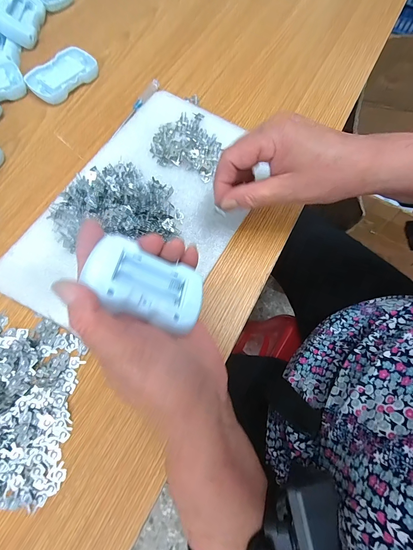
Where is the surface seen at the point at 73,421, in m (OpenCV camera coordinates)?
(-0.115, 0.127, 0.242)

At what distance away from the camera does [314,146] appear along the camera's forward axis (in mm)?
213

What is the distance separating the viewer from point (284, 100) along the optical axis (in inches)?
15.08

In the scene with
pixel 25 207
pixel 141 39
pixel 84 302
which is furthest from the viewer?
pixel 141 39

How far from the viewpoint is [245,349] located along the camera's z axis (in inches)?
40.31

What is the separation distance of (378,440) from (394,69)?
109.8cm

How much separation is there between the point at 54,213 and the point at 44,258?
5.0 centimetres

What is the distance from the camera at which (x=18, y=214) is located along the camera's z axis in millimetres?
307

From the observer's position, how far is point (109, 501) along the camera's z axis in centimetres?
22.5

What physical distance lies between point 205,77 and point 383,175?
11.69 inches

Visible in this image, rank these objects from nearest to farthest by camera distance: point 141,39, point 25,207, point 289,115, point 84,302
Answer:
point 84,302 → point 289,115 → point 25,207 → point 141,39

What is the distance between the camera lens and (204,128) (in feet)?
1.112

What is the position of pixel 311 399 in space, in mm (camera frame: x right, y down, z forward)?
(113, 134, 299)

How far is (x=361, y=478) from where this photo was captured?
0.198m

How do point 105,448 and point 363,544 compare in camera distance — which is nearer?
point 363,544

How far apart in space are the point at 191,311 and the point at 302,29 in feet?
1.593

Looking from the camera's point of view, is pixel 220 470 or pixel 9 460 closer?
pixel 220 470

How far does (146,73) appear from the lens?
15.13 inches

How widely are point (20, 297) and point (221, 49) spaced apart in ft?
1.404

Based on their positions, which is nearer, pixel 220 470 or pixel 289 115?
pixel 220 470

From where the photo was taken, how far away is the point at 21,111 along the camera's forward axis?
360 millimetres

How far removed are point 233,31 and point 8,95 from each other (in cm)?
33.0

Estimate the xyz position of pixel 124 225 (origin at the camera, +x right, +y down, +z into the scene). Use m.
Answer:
(-0.080, -0.048, 0.271)
